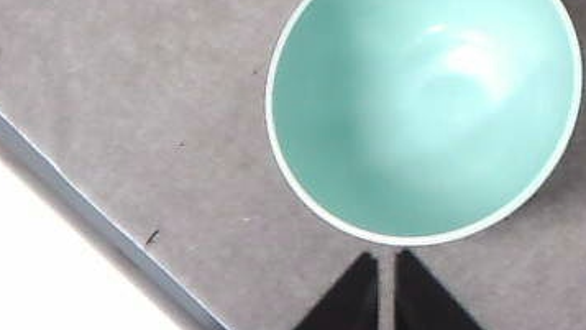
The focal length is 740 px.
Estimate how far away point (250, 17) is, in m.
0.372
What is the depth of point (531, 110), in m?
0.301
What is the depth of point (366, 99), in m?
0.328
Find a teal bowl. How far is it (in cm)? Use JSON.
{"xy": [425, 71], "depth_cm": 33.0}
